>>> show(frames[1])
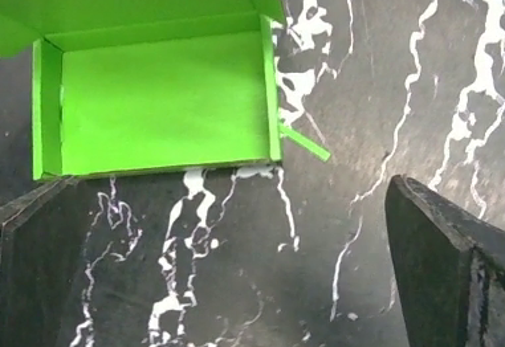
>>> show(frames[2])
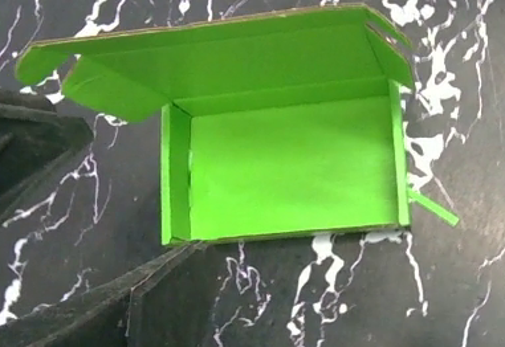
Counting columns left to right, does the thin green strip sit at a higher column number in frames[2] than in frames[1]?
Yes

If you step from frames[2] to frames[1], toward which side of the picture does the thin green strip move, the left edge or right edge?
Left edge

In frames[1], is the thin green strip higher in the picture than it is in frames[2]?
Yes

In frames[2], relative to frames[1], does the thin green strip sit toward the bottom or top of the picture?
Bottom

